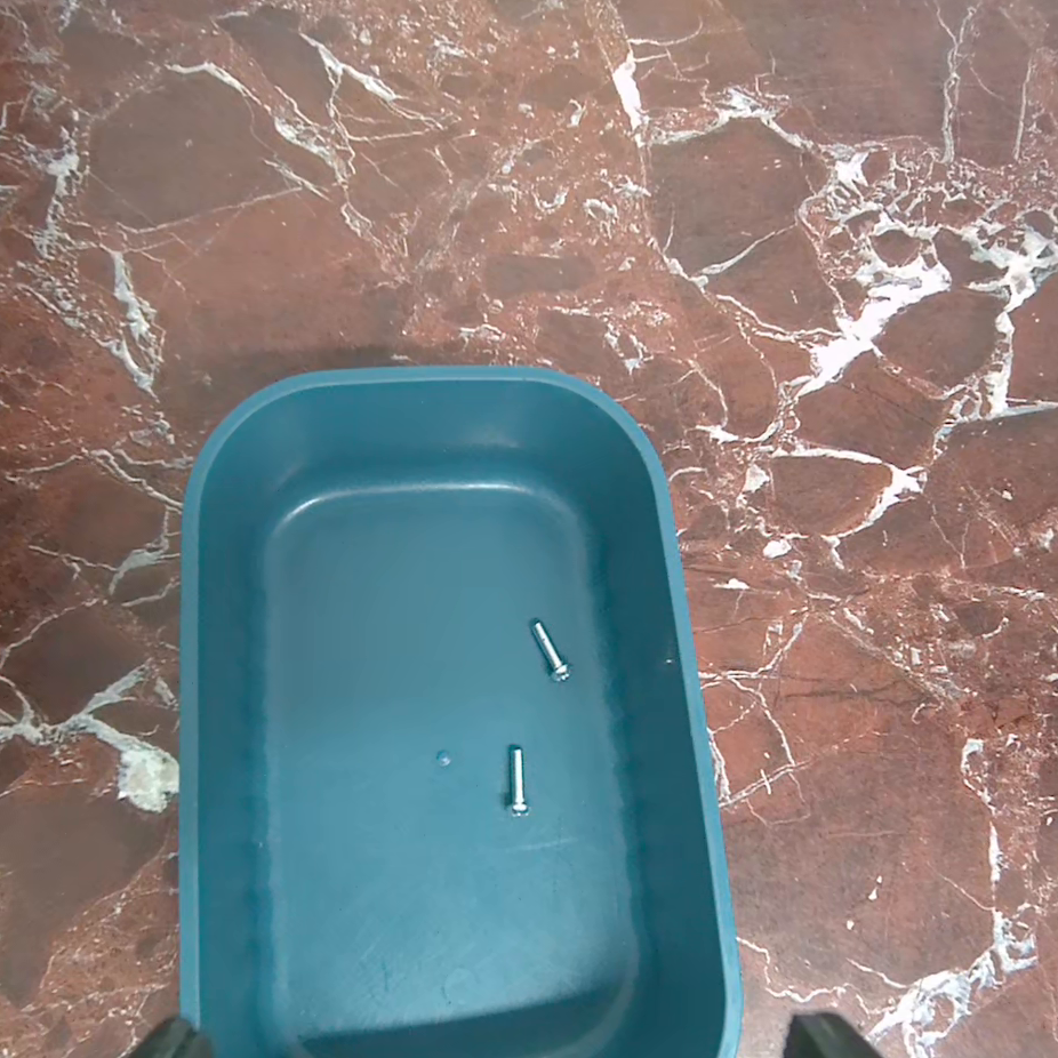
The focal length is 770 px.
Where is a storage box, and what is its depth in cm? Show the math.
Position in the image: (194, 665)
Edge pixels: (180, 826), (713, 759)
Apparent span = sqrt((713 - 180)^2 + (826 - 759)^2) = 537 px
Physical span ≈ 16.7 cm
Depth = focal length * physical span / apparent span = 770 * 16.7 / 537 = 23.9 cm
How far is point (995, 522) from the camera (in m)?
0.360
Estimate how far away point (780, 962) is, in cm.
30.3
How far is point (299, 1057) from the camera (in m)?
0.269
